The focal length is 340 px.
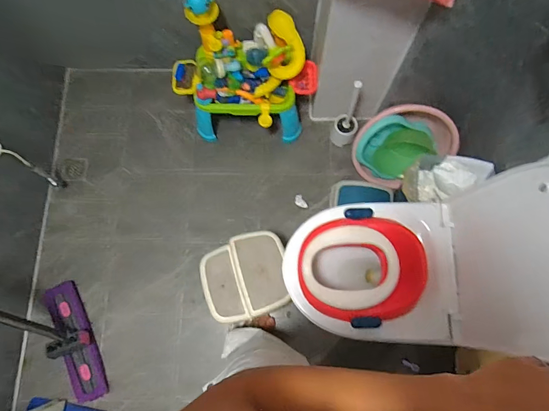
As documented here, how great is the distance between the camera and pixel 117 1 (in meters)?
1.310

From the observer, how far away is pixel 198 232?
4.399ft

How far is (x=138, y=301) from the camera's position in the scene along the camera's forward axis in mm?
1237

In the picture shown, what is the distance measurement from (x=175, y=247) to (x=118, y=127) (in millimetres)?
541

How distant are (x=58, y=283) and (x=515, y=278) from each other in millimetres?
1416

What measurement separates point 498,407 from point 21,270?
4.434 feet

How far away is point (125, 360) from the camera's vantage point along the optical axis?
117.7 cm

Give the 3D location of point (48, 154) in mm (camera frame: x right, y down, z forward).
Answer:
(-866, -192, 1327)

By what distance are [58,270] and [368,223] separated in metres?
1.132

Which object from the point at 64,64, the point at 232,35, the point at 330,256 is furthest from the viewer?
the point at 64,64

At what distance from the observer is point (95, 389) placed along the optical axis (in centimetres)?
112.8

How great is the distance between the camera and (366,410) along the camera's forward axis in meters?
0.298

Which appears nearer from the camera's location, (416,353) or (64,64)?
(416,353)

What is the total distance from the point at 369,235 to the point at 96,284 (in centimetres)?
100.0

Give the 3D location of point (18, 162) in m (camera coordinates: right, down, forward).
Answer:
(-0.809, -0.133, 1.096)

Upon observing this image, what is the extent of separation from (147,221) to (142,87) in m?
0.547

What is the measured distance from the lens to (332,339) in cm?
113.1

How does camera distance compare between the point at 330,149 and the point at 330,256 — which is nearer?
the point at 330,256

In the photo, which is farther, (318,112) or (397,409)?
(318,112)

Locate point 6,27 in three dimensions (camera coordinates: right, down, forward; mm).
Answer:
(-875, -580, 1166)

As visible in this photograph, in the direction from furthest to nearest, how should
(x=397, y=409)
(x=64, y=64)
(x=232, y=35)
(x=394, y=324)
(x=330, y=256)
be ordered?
(x=64, y=64)
(x=232, y=35)
(x=330, y=256)
(x=394, y=324)
(x=397, y=409)

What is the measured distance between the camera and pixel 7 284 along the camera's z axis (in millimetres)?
1087

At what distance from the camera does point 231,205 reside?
1372 millimetres
